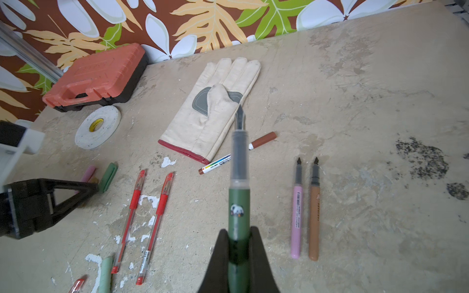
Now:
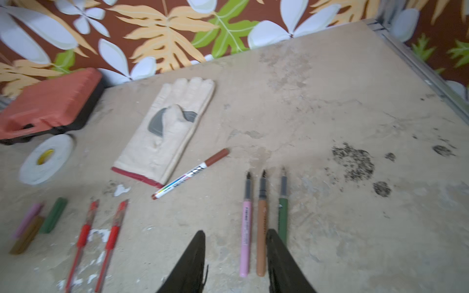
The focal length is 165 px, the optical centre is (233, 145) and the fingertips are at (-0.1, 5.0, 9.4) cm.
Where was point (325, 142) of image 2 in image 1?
[387, 135]
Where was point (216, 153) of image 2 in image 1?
[263, 136]
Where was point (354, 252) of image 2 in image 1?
[420, 252]
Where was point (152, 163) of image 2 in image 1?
[198, 139]
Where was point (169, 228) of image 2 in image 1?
[215, 203]
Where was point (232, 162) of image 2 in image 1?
[280, 147]
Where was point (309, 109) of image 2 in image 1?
[368, 97]
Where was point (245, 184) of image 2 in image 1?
[295, 170]
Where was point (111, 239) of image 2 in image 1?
[161, 206]
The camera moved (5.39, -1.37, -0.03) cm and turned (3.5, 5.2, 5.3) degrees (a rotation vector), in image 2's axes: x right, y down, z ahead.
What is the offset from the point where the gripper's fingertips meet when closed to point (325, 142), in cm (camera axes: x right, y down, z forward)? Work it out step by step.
Same point in image 1: (387, 135)
Lens distortion: small
With the camera's turn undone = (387, 135) rotated by (-3.5, -5.2, -5.3) degrees = (360, 133)
Parallax in x = 360 - 325 = 35 px
Pixels from centre = 360 - 233 = 127 px
Depth = (focal length × move right - pixels from centre × move ahead) / parallax = (165 × 5.39 - 127 × (-0.03)) / 35 = (889.35 - (-3.81)) / 35 = 893.16 / 35 = 25.5 cm
Right of the camera ≈ 14.0 cm
Down from the camera ≈ -0.4 cm
From the fingertips = (right, down, depth) - fingertips = (14.0, -0.4, 25.5) - (-0.1, 5.0, 9.4) = (14.1, -5.4, 16.1) cm
Between the fingers? no
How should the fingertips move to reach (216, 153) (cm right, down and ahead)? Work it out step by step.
Same point in image 1: (263, 136)
Lens distortion: small
With the camera's turn undone = (263, 136) rotated by (-3.5, -5.2, -5.3) degrees = (247, 144)
Parallax in x = 247 - 216 = 31 px
Pixels from centre = 247 - 233 = 14 px
Depth = (focal length × move right - pixels from centre × move ahead) / parallax = (165 × 5.39 - 14 × (-0.03)) / 31 = (889.35 - (-0.42)) / 31 = 889.77 / 31 = 28.7 cm
Right of the camera = (x - centre x) × depth / focal length = (216 - 233) × 28.7 / 165 = -3.0 cm
Down from the camera = (y - centre y) × depth / focal length = (153 - 145) × 28.7 / 165 = 1.4 cm
From the fingertips = (right, down, depth) - fingertips = (-3.0, 1.4, 28.7) - (-0.1, 5.0, 9.4) = (-2.9, -3.6, 19.3) cm
Between the fingers? no
